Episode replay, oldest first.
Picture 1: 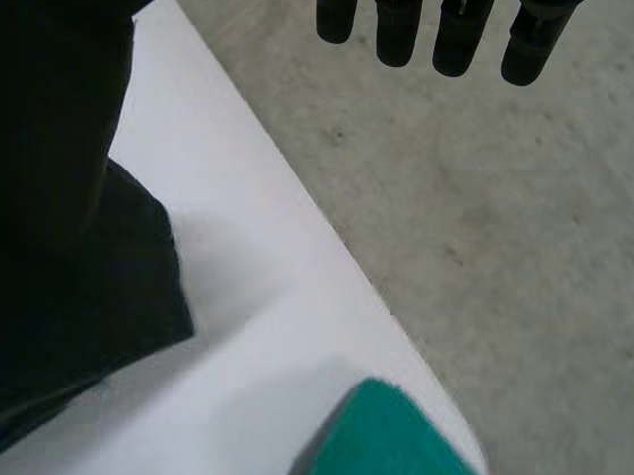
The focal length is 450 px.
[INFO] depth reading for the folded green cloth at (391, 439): 0.285 m
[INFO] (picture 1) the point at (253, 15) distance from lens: 0.574 m
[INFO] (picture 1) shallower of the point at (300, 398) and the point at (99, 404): the point at (99, 404)
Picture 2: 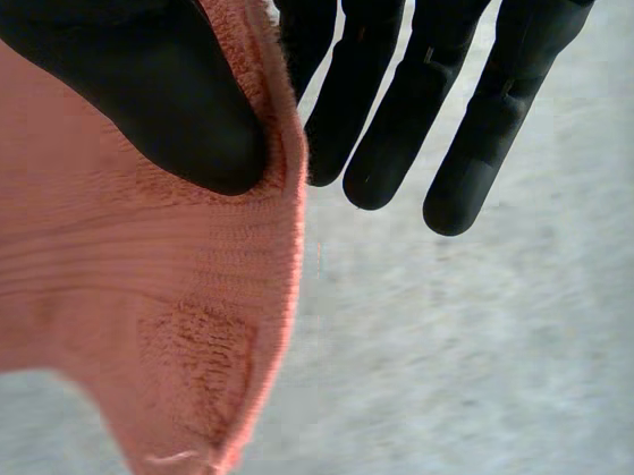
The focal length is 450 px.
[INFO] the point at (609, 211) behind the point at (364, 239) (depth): 0.215 m
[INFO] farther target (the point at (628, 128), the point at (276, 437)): the point at (628, 128)
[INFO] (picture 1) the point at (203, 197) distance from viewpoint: 0.347 m
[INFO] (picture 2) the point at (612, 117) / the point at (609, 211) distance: 0.181 m
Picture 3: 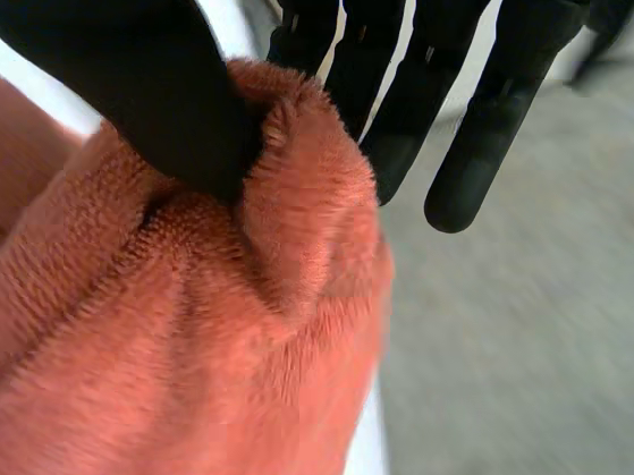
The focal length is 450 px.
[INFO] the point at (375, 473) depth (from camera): 0.544 m
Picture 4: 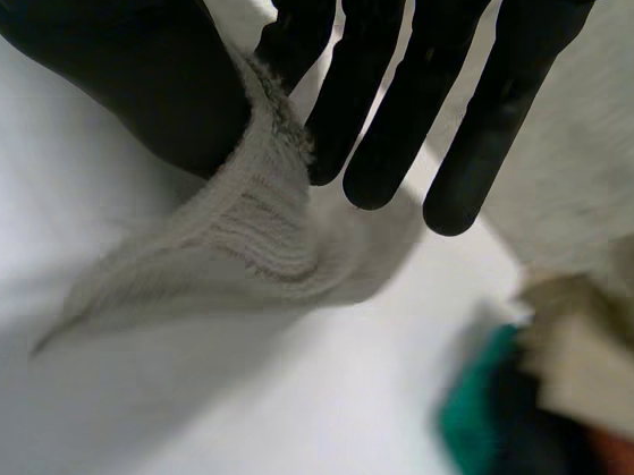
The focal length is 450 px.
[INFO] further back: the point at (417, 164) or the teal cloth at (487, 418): the point at (417, 164)
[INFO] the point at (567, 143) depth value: 0.559 m
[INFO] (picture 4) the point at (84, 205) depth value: 0.207 m
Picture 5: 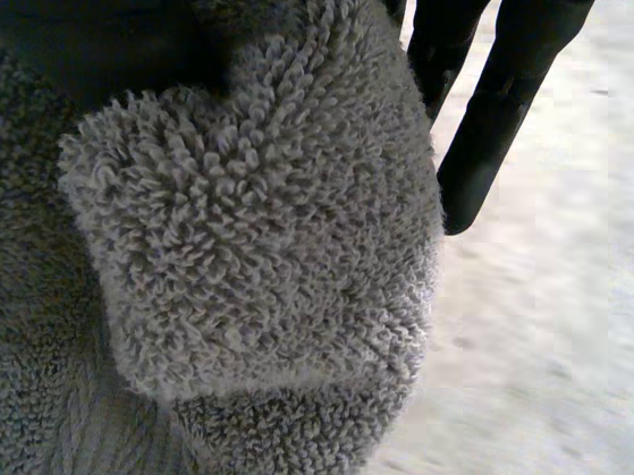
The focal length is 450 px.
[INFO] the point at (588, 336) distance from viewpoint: 0.525 m
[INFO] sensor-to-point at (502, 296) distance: 0.540 m
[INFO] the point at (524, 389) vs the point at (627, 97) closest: the point at (524, 389)
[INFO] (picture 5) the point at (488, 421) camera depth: 0.478 m
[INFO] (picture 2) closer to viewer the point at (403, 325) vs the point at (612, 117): the point at (403, 325)
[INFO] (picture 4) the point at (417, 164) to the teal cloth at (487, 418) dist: 0.368 m
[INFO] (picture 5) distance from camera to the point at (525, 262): 0.562 m
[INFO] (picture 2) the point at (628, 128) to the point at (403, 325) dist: 0.629 m
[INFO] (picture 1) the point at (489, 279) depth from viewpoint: 0.551 m
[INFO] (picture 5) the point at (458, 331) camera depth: 0.518 m
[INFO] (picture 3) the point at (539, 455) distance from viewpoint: 0.541 m
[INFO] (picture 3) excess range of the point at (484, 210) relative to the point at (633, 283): 0.140 m
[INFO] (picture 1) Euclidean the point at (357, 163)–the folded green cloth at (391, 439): 0.363 m
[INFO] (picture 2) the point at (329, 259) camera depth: 0.598 m
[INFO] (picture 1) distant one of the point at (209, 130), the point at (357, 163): the point at (357, 163)
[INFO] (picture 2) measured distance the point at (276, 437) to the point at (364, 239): 0.279 m
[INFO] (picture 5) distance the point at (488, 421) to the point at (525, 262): 0.200 m
